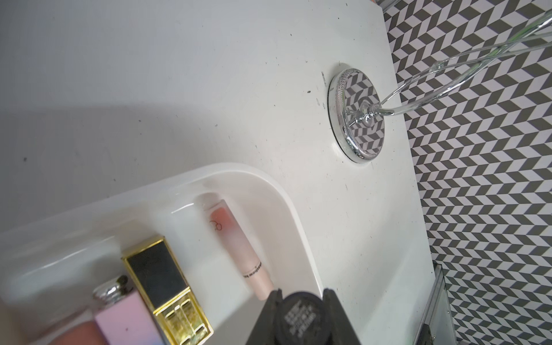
What's the depth to pixel <104, 266>? Roughly is fine. Reply in plain English.
From the lens, pixel <104, 266> is about 13 centimetres away.
How much more distant than pixel <146, 41> is pixel <300, 62>? Roughly is fine. Reply in plain English.
The difference in camera distance, pixel <300, 62> minus pixel <146, 41>, is 12 centimetres.
Could you estimate how far pixel <398, 302> is from the camera? Roughly is fine. Reply in plain English.
The estimated depth of pixel <398, 302> from the camera is 41 centimetres.
Check if the black lipstick @ <301, 318> is closer to camera than pixel <102, 316>. True or false?
true
Find the distance between pixel <254, 65> and the camera. Roughly is fine. Reply in plain English.
The distance from the camera to pixel <254, 65> comes out to 22 centimetres.
Measure how far pixel <300, 62> and pixel <398, 302> are from each other. Roughly is fine. Reply in plain English.
The Euclidean distance from pixel <300, 62> to pixel <398, 302> measures 47 centimetres.
Give me the depth of pixel <255, 183>. Roughly is fine. Reply in plain English.
Relative to the camera, pixel <255, 183> sits at a depth of 14 centimetres.
